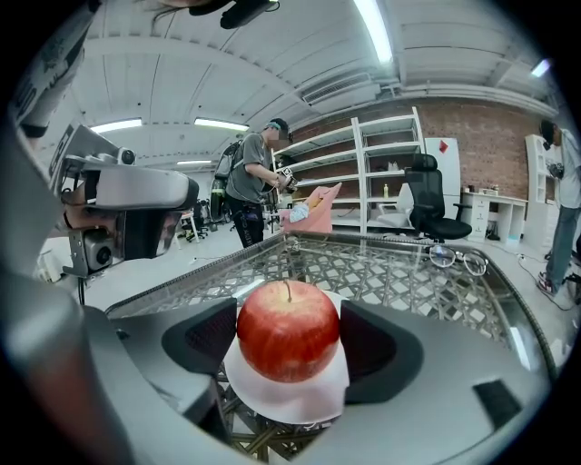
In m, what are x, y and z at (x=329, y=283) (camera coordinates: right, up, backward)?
(0.059, -0.082, -0.205)

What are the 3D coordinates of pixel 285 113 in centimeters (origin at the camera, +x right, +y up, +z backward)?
(-12.3, 242.5, -230.2)

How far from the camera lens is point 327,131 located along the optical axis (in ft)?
7.584

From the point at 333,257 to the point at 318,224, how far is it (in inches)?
38.96

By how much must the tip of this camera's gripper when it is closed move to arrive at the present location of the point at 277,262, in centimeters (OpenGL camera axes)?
(-2.4, -1.6, -19.3)

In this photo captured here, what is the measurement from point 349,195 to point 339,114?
1581 millimetres

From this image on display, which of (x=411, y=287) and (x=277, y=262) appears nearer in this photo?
(x=411, y=287)

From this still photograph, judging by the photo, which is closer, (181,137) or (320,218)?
(320,218)

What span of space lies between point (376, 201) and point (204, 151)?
179.34 inches

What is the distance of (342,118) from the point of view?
6.763 ft

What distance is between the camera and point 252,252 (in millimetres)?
362

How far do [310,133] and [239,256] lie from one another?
10.193 ft

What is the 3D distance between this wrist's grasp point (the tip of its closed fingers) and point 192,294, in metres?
0.198

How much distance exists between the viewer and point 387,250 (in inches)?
10.61

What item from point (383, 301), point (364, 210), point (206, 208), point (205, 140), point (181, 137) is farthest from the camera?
point (206, 208)

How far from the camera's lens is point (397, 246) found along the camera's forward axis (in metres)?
0.263

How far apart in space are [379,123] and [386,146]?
0.376 metres

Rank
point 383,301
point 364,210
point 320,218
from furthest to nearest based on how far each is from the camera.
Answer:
1. point 364,210
2. point 320,218
3. point 383,301

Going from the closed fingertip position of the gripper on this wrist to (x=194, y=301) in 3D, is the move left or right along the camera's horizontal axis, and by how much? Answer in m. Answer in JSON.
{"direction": "left", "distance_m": 0.152}

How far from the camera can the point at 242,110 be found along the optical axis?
200.9 cm

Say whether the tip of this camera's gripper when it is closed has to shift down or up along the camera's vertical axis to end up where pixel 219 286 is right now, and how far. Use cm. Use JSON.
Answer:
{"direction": "down", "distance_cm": 4.6}

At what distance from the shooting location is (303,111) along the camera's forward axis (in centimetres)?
227.5

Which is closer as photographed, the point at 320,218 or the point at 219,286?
the point at 219,286

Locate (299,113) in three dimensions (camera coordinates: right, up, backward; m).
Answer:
(0.157, 2.461, -2.336)

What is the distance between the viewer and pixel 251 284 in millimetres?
229

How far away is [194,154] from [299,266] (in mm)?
4940

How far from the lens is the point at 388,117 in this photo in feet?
5.354
